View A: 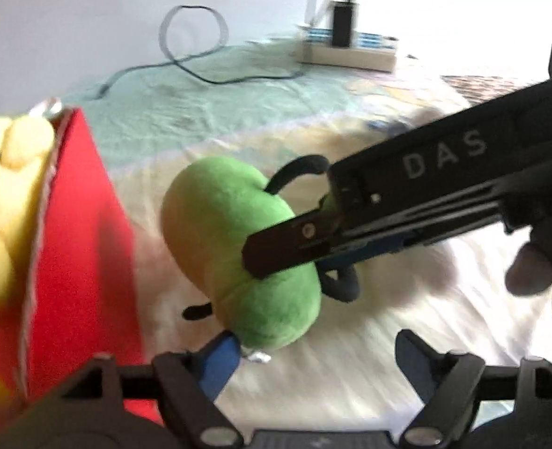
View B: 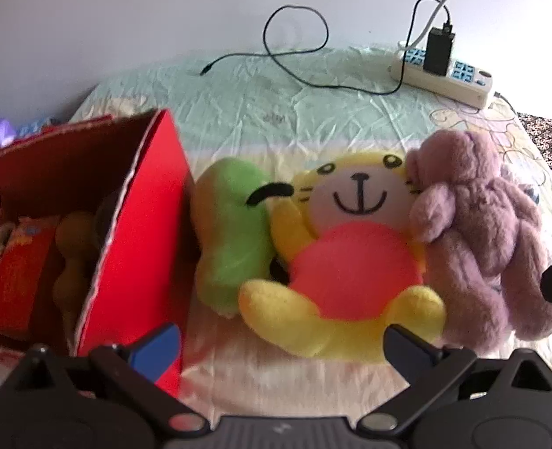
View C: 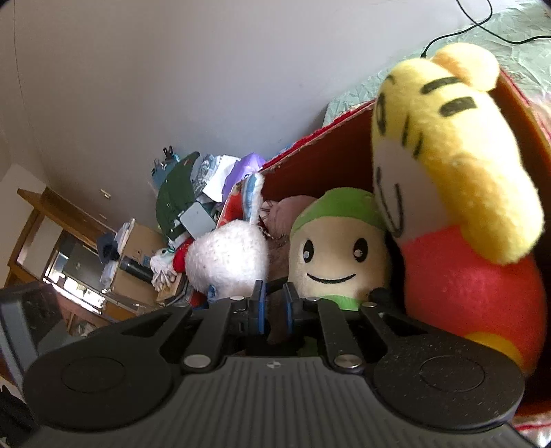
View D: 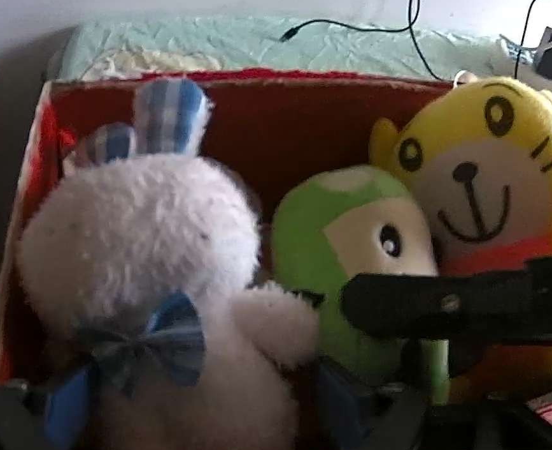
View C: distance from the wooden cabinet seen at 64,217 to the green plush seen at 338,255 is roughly 2.64 meters
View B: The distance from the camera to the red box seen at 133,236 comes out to 0.18 meters.
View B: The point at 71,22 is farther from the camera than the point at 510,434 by 0.43 meters.
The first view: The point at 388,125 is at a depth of 0.34 meters.
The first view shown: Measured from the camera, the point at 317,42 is 0.47 meters away.
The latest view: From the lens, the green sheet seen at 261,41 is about 0.55 meters away.
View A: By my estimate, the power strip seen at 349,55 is 0.47 meters from the camera.
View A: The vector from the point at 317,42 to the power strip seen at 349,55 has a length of 0.05 meters.
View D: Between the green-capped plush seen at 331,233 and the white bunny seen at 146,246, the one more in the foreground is the white bunny.
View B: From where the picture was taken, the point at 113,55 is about 0.55 meters away.
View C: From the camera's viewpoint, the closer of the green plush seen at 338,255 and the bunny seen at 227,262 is the green plush.
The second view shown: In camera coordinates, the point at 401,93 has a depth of 0.43 meters.
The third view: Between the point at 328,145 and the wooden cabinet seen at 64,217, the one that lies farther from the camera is the wooden cabinet seen at 64,217.
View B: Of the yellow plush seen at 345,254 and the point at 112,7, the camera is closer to the yellow plush seen at 345,254.
